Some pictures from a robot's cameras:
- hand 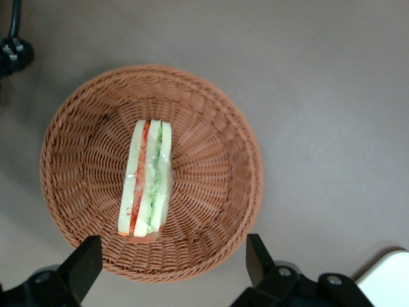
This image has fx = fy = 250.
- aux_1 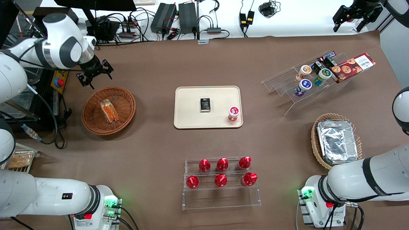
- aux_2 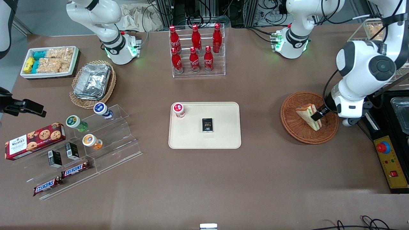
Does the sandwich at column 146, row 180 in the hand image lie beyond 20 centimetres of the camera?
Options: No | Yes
Yes
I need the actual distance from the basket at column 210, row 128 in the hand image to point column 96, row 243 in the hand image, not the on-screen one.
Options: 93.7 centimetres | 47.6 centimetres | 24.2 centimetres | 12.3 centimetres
24.2 centimetres
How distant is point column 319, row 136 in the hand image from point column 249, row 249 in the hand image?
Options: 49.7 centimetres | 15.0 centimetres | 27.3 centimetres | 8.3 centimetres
27.3 centimetres
